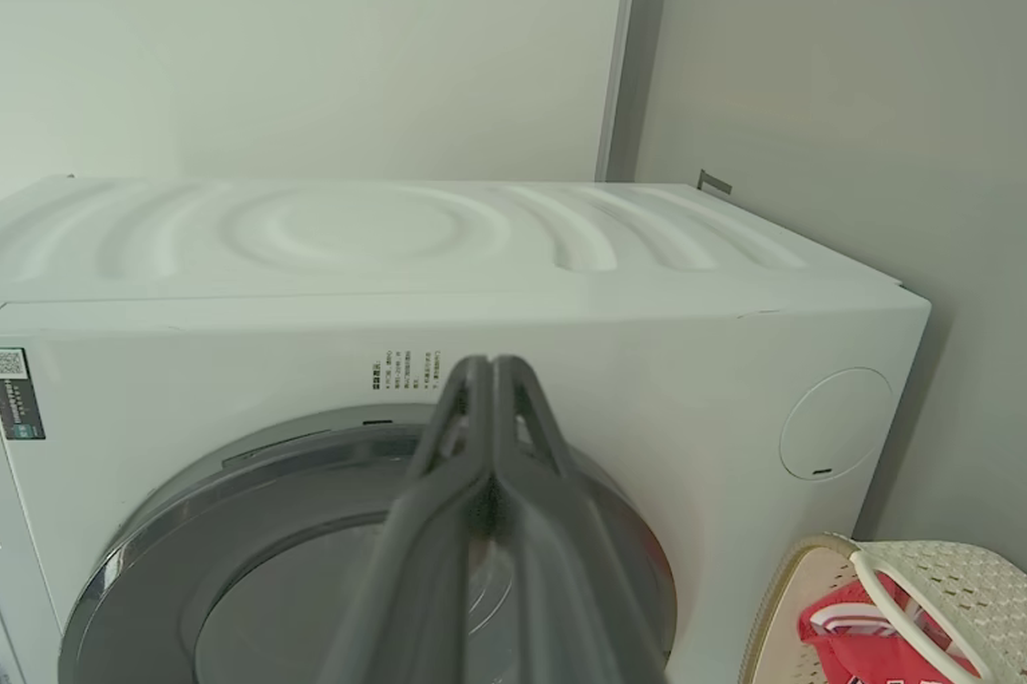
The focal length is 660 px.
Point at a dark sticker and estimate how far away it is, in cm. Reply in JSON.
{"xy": [7, 359], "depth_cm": 37.4}
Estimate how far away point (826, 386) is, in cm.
46.7
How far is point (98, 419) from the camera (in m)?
0.40
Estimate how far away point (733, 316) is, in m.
0.44
